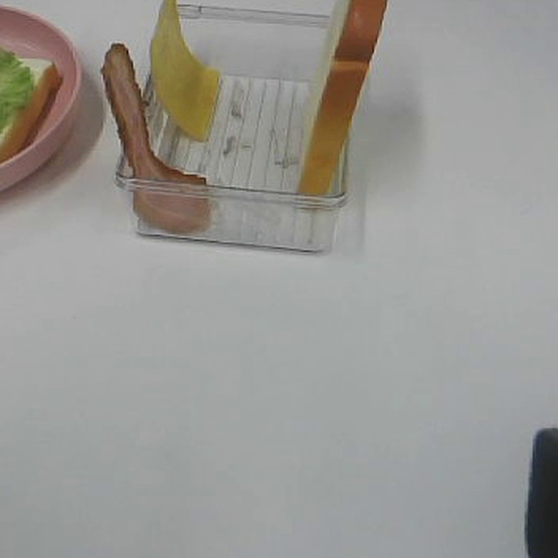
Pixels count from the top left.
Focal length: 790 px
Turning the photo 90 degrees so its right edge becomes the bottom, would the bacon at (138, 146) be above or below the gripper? above
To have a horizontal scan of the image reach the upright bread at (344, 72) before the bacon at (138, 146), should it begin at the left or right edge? right
